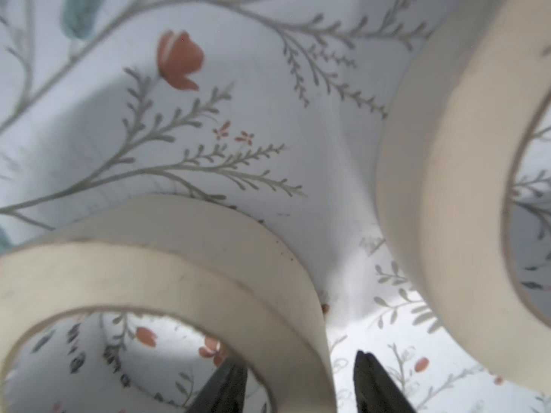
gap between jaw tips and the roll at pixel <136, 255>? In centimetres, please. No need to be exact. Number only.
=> 7
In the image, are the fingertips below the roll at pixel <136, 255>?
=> yes
